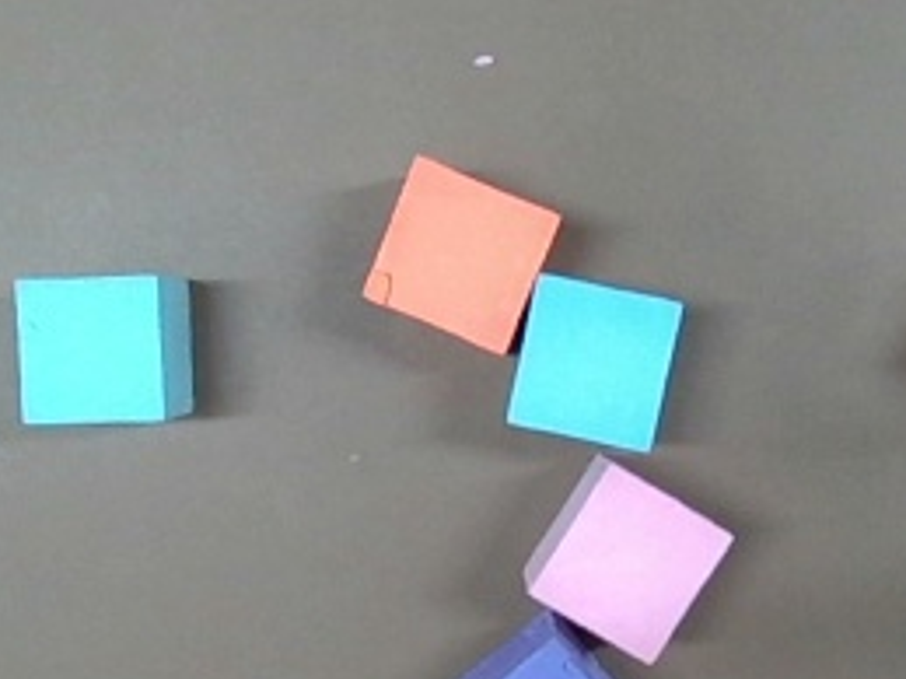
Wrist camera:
the pink block at pixel (624, 554) width (real)	6.3 centimeters
viewer distance to the pink block at pixel (624, 554)	55.4 centimeters
